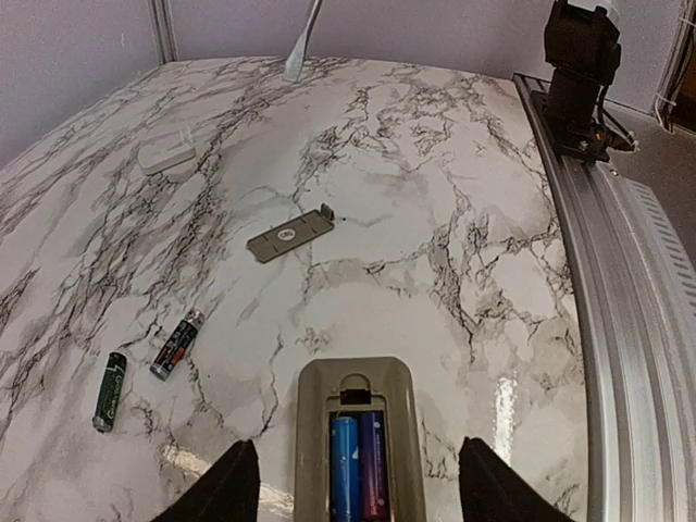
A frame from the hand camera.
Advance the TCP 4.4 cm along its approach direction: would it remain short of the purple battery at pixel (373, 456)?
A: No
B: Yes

A

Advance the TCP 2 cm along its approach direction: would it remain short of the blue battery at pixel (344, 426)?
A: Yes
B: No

A

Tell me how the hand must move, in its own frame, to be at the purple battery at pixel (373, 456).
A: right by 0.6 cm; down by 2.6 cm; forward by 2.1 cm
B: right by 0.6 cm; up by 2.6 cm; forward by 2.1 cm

A

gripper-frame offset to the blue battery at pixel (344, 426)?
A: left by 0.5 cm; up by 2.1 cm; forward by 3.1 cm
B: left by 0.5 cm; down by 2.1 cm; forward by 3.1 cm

B

